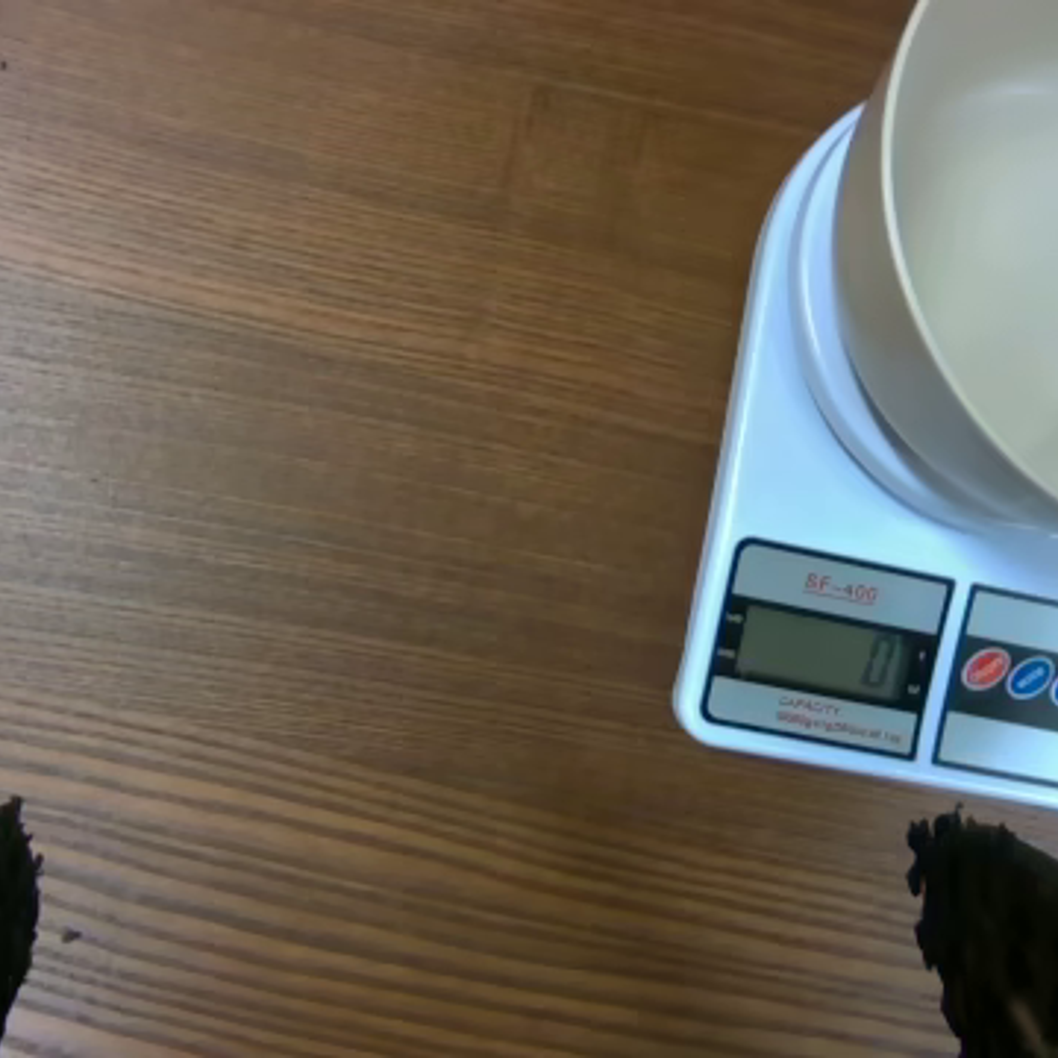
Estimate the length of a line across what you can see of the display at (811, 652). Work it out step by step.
True span: about 5.1 cm
Endpoints: (743, 640), (907, 671)
Span in pixels = sqrt((907 - 743)^2 + (671 - 640)^2) = 167 px
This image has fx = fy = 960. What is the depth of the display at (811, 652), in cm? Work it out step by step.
Depth = focal length * true span / span in pixels = 960 * 5.1 / 167 = 29.3 cm
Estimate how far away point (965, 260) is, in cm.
27.1
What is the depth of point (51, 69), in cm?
28.9
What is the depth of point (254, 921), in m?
0.277
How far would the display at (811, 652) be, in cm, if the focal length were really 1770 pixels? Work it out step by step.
Depth = focal length * true span / span in pixels = 1770 * 5.1 / 167 = 54.1 cm
